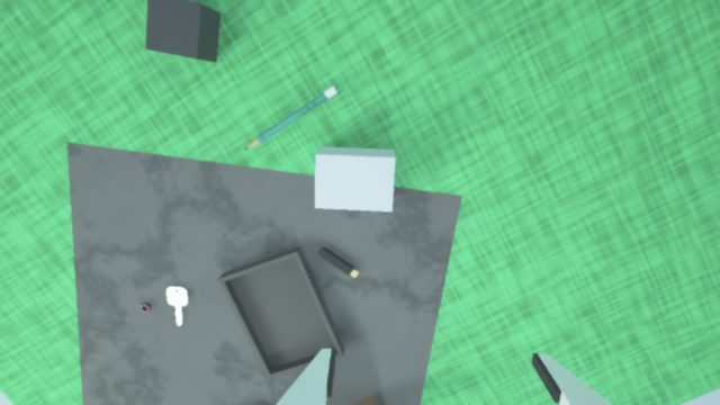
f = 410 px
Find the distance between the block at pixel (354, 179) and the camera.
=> Looks like 374mm.
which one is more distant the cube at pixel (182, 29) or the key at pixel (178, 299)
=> The key, by depth.
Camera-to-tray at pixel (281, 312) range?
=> Depth: 468mm.
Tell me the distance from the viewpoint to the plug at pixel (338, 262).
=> I'd say 444mm.
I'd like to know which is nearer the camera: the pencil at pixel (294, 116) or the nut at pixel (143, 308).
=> The pencil.
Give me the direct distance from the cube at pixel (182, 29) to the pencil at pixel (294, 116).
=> Around 120mm.
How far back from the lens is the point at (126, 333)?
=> It's roughly 488mm from the lens.
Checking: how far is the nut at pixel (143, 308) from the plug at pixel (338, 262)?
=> About 235mm.
